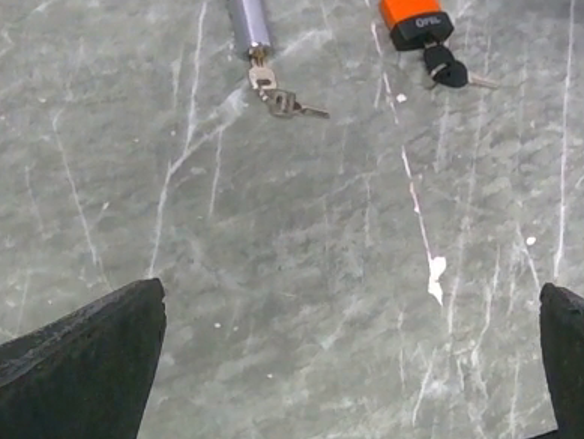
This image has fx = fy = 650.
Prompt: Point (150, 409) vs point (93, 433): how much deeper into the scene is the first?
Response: 10.5 inches

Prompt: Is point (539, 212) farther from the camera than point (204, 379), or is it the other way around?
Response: Point (539, 212)

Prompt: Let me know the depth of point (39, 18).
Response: 16.9 inches

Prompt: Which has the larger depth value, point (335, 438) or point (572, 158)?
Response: Point (572, 158)

